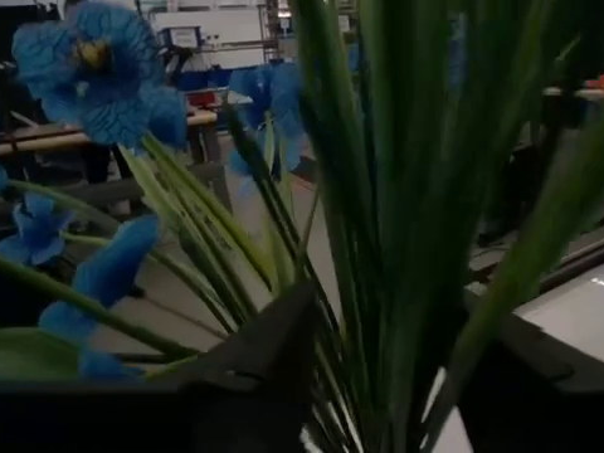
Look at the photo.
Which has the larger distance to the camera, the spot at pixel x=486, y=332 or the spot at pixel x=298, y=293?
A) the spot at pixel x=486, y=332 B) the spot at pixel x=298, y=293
B
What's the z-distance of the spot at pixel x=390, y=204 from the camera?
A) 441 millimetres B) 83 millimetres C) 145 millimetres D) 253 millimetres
B
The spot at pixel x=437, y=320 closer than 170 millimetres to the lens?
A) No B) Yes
B
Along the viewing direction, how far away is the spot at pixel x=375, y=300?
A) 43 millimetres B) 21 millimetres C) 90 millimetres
C
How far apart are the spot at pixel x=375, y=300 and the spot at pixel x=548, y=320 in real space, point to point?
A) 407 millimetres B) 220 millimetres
A
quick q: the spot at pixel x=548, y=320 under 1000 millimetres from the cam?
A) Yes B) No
A
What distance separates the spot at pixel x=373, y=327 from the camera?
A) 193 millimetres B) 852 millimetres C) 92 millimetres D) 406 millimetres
C
